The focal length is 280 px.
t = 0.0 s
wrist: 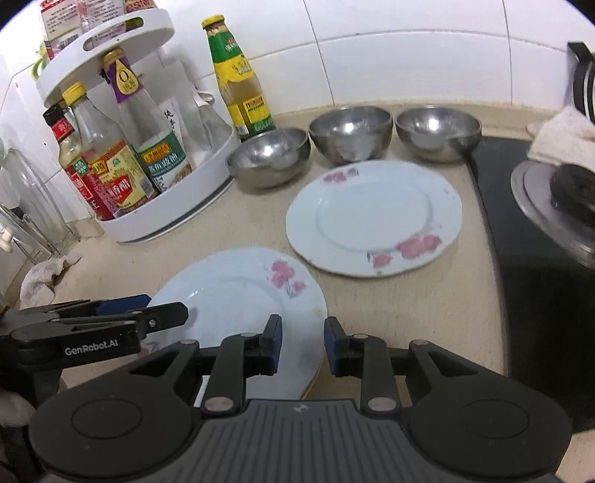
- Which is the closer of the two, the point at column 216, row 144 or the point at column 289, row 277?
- the point at column 289, row 277
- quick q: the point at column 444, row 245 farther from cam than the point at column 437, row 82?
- no
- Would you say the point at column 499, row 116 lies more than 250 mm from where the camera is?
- yes
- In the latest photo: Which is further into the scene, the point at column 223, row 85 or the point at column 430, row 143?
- the point at column 223, row 85
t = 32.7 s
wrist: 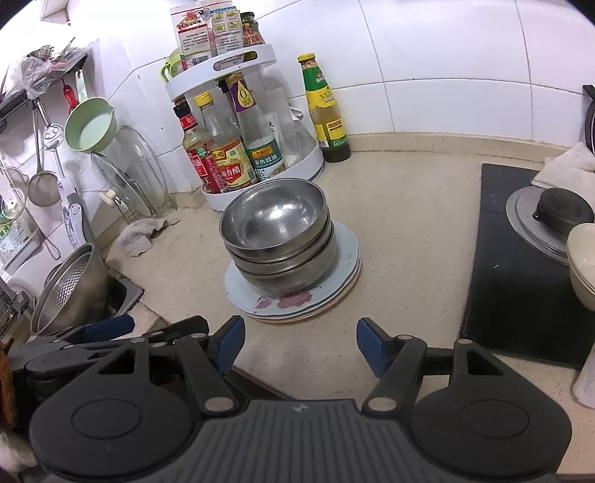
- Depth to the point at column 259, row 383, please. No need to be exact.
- roughly 260 mm
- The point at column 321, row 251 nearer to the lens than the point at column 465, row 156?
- yes
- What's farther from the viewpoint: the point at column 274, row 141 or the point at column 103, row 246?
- the point at column 103, row 246
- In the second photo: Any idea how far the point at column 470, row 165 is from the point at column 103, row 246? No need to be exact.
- roughly 1026 mm
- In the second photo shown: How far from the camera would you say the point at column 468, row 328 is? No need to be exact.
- roughly 224 mm
